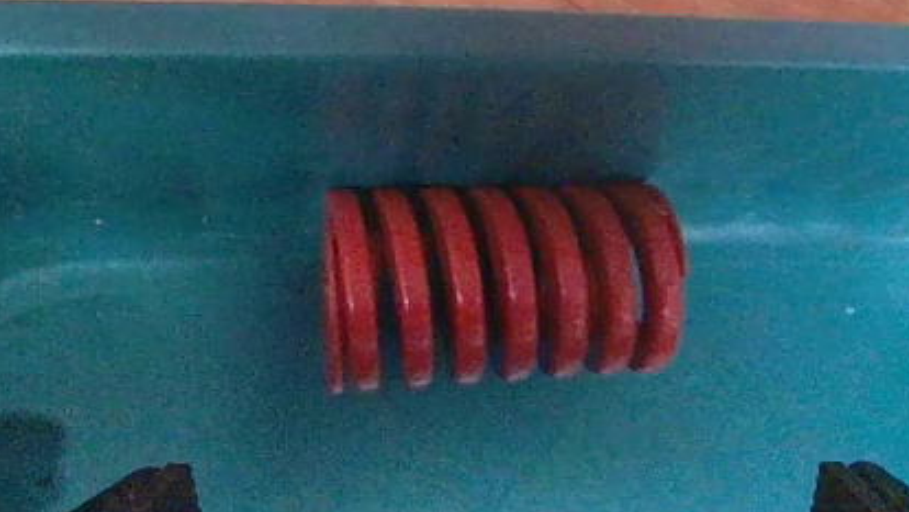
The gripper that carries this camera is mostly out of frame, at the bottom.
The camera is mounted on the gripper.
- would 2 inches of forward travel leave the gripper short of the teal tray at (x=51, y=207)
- nope
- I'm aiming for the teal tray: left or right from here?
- left
